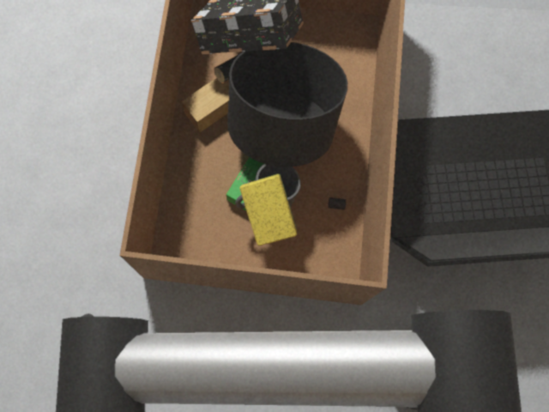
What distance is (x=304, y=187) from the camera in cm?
120.6

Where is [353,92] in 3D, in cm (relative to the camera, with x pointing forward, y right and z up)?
(126.3, 15.7, 22.5)

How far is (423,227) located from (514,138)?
0.257 m

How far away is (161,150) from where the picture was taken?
1148 millimetres

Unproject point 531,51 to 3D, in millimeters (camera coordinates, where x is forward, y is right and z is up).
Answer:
(1304, 517, 312)

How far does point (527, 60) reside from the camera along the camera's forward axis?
1.298 metres

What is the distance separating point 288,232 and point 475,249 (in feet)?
0.984

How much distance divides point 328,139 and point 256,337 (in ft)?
1.748

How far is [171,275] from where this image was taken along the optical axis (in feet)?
3.542

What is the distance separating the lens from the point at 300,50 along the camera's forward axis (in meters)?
1.134

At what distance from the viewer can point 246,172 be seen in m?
1.170

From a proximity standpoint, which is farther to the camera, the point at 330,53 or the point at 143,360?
the point at 330,53

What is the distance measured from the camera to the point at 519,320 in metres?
1.158

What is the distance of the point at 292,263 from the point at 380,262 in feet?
0.759

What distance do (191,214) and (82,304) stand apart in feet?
0.843

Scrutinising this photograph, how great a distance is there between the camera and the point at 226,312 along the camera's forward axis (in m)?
1.141

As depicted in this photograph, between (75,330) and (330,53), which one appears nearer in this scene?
(75,330)

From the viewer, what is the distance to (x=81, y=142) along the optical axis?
121.7cm

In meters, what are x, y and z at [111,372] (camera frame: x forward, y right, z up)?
(0.628, -0.164, -0.167)

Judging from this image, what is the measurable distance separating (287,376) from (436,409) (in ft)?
0.447

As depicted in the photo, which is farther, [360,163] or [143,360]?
[360,163]
